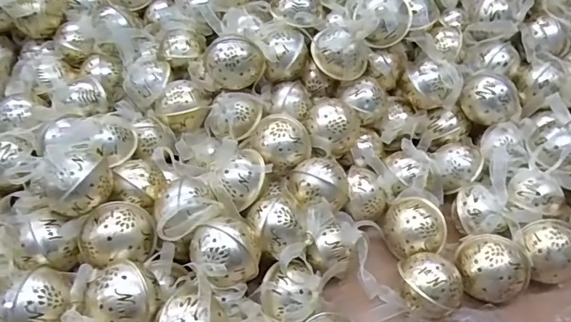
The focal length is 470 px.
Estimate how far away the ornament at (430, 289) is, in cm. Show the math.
Endpoints: (429, 252), (429, 317)
Real span: about 5.7 cm
Span in the image = 317 - 252 = 65 px
Depth = focal length * real span / span in the image = 470 * 5.7 / 65 = 41.2 cm
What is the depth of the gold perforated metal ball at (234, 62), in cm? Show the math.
Endpoints: (203, 62), (265, 62)
Real span: about 6.3 cm
Span in the image = 265 - 203 = 62 px
Depth = focal length * real span / span in the image = 470 * 6.3 / 62 = 47.8 cm
